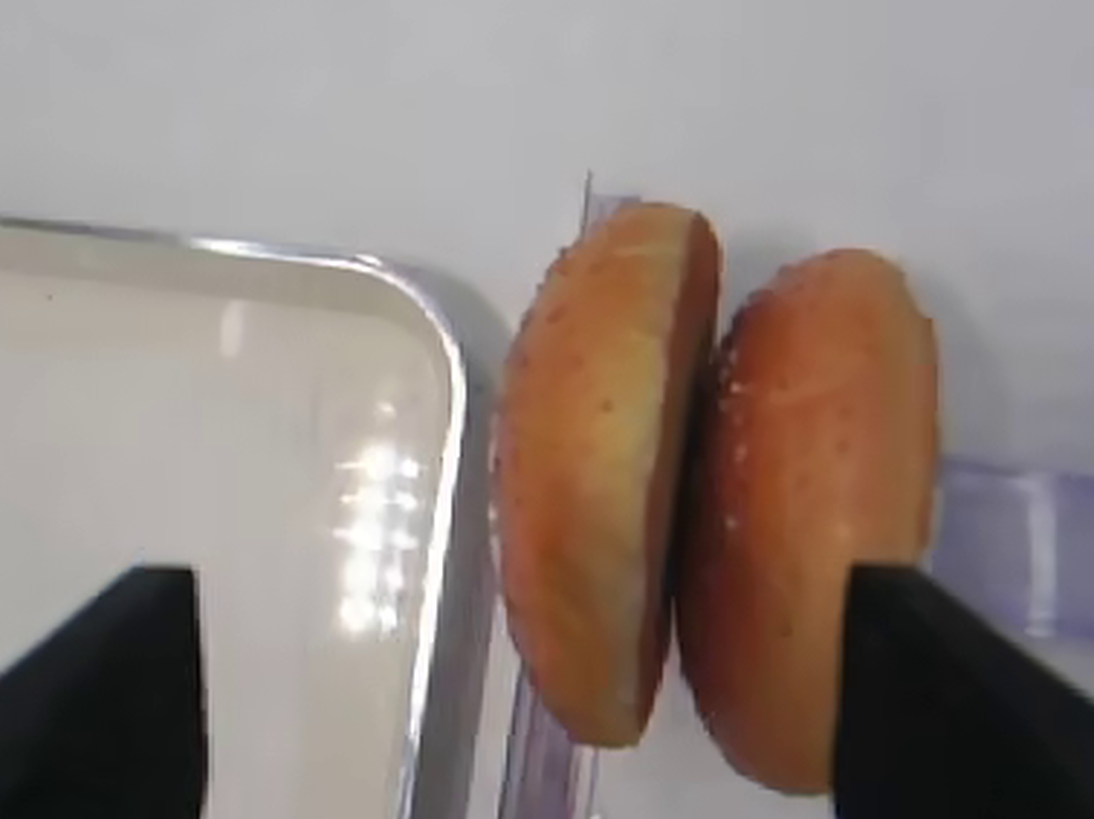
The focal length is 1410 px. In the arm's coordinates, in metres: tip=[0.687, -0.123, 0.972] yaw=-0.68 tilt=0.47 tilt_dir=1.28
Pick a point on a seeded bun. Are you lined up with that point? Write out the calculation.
Seeded bun: at (811, 516)
Where the gripper would land: (617, 575)
Offset right in the picture ≈ 0.027 m
Offset up in the picture ≈ 0.009 m
Picture right, in the arm's axes = (cos(yaw), sin(yaw)) = (cos(-0.68), sin(-0.68)) = (0.778, -0.629)
Picture up, in the arm's axes = (-sin(yaw), cos(yaw)) = (0.629, 0.778)
Move = offset right · picture right + offset up · picture up = 0.027 · (0.778, -0.629) + 0.009 · (0.629, 0.778) = (0.027, -0.010) m
New position = tip + move = (0.687, -0.123) + (0.027, -0.010) = (0.714, -0.133) m
Distance to move = √(0.027² + (-0.010)²) = 0.029 m
Lined up (within 0.02 m)? 0.029 ≥ 0.02, so no
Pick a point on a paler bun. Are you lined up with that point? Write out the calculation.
Paler bun: at (603, 470)
Where the gripper would land: (617, 575)
Offset right in the picture ≈ -0.002 m
Offset up in the picture ≈ 0.015 m
Picture right, in the arm's axes = (cos(yaw), sin(yaw)) = (cos(-0.68), sin(-0.68)) = (0.778, -0.629)
Picture up, in the arm's axes = (-sin(yaw), cos(yaw)) = (0.629, 0.778)
Move = offset right · picture right + offset up · picture up = -0.002 · (0.778, -0.629) + 0.015 · (0.629, 0.778) = (0.008, 0.013) m
New position = tip + move = (0.687, -0.123) + (0.008, 0.013) = (0.695, -0.110) m
Distance to move = √(0.008² + 0.013²) = 0.015 m
Lined up (within 0.02 m)? 0.015 < 0.02, so yes
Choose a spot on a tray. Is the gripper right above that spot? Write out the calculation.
Tray: at (415, 586)
Where the gripper would land: (617, 575)
Offset right in the picture ≈ -0.057 m
Offset up in the picture ≈ -0.012 m
Picture right, in the arm's axes = (cos(yaw), sin(yaw)) = (cos(-0.68), sin(-0.68)) = (0.778, -0.629)
Picture up, in the arm's axes = (-sin(yaw), cos(yaw)) = (0.629, 0.778)
Move = offset right · picture right + offset up · picture up = -0.057 · (0.778, -0.629) + (-0.012) · (0.629, 0.778) = (-0.052, 0.027) m
New position = tip + move = (0.687, -0.123) + (-0.052, 0.027) = (0.635, -0.096) m
Distance to move = √((-0.052)² + 0.027²) = 0.059 m
Lined up (within 0.02 m)? 0.059 ≥ 0.02, so no
